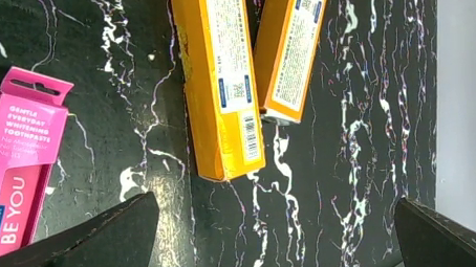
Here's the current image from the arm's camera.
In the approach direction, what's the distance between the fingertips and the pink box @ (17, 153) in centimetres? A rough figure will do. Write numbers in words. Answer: Seven centimetres.
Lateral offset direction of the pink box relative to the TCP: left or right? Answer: Left.
